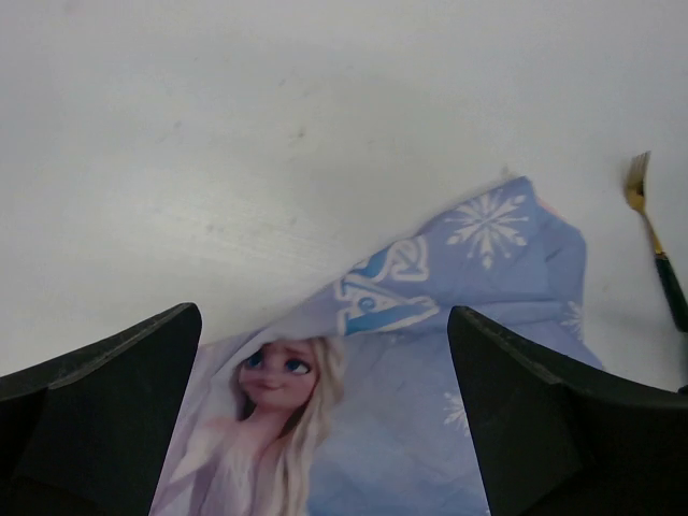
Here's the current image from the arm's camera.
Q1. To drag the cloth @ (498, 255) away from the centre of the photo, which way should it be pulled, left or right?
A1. right

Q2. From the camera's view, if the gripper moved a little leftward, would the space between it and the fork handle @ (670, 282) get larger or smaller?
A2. larger

